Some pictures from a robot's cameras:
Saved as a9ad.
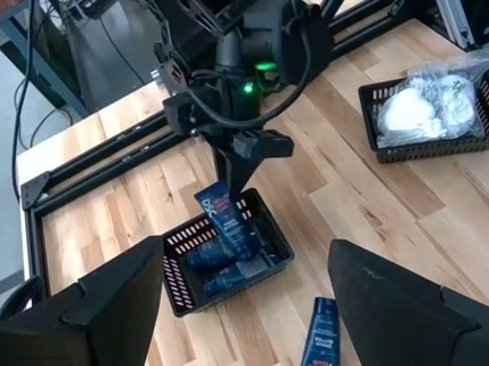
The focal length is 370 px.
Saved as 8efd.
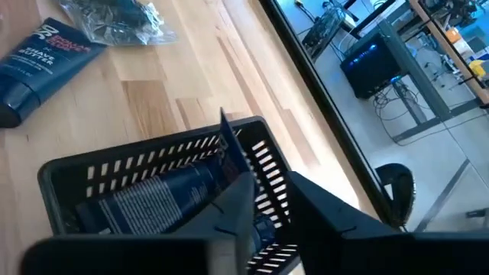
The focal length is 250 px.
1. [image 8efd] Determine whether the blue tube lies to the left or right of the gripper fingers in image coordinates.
Left.
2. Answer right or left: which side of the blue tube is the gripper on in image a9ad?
Left.
